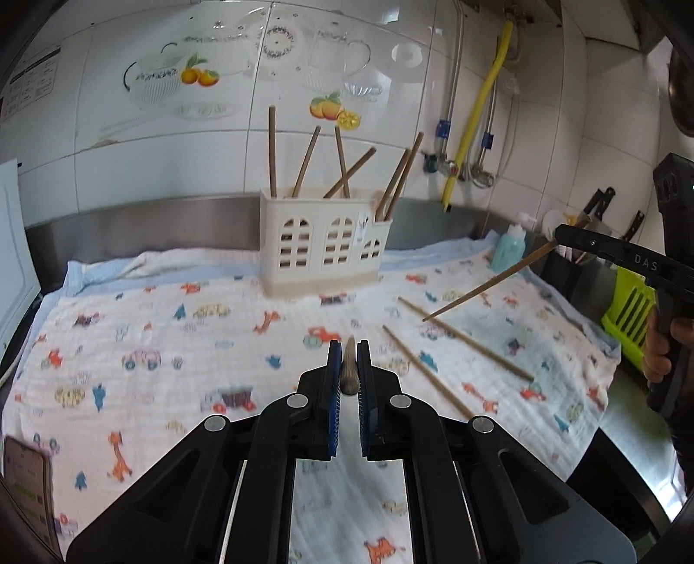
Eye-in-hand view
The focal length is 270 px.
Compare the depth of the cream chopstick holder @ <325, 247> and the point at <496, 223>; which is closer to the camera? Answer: the cream chopstick holder @ <325, 247>
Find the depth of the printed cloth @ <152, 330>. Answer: about 256 millimeters
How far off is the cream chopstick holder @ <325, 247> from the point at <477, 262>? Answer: about 430 millimeters
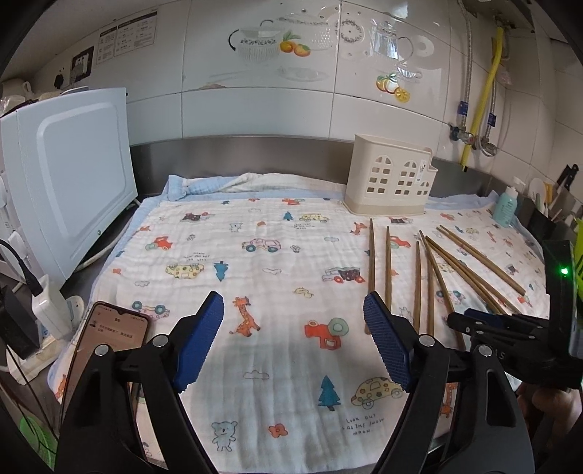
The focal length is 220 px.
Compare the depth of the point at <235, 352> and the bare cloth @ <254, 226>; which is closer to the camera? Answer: the point at <235, 352>
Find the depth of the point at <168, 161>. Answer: about 423 millimeters
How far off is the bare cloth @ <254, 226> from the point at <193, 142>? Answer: about 249 millimeters
